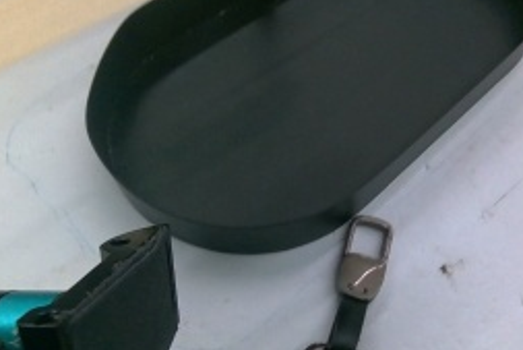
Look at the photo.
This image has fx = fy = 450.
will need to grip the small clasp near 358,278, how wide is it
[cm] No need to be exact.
2 centimetres
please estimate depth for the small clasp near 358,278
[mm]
198 millimetres
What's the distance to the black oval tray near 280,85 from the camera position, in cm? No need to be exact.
25 centimetres
